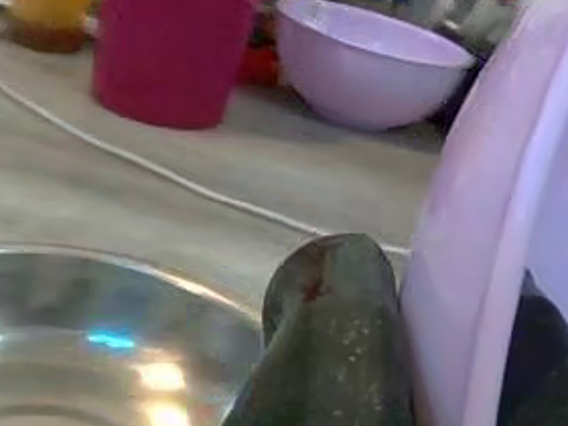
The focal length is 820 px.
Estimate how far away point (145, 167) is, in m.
0.428
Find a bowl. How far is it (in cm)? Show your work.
Pixel: (372, 72)
Opposite edges: (279, 44), (450, 95)
Apparent size = sqrt((450 - 279)**2 + (95 - 44)**2) = 178 px
True size ~ 12.4 cm
Distance = focal length * true size / apparent size = 820 * 12.4 / 178 = 57.1 cm
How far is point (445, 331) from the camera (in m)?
0.066
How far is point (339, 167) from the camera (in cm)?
50.4
